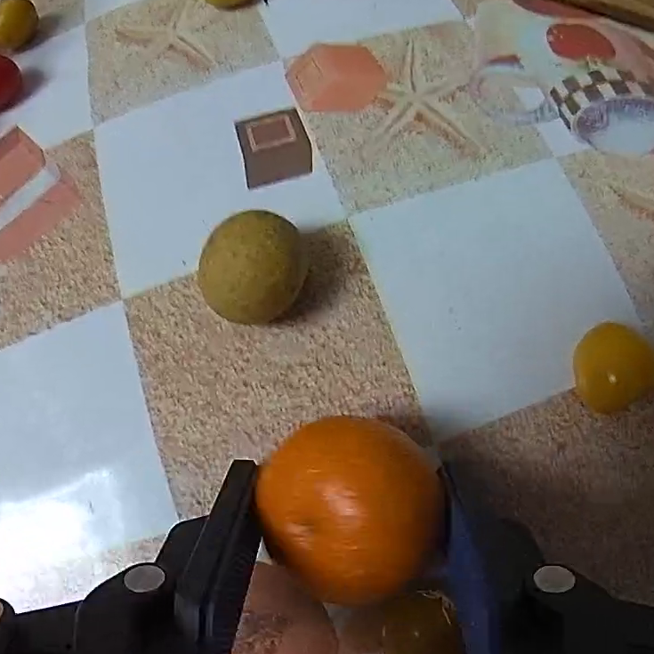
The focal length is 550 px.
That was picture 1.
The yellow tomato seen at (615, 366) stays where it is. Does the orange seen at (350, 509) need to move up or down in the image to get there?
up
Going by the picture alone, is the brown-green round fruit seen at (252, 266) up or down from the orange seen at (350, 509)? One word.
up
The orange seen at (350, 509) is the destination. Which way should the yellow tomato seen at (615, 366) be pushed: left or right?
left
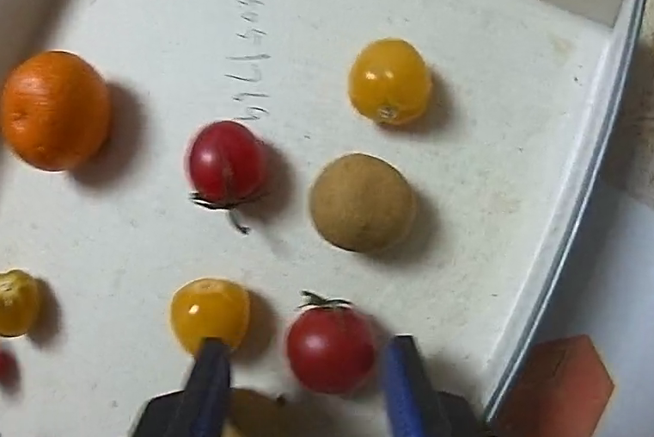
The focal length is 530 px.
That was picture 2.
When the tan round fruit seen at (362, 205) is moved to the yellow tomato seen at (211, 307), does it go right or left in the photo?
left
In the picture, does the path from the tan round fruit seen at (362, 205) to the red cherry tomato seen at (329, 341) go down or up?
down
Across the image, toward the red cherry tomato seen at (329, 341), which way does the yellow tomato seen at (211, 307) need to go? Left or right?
right
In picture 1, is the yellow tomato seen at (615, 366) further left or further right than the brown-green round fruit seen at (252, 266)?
right
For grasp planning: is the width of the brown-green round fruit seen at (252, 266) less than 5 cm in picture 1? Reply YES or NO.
YES
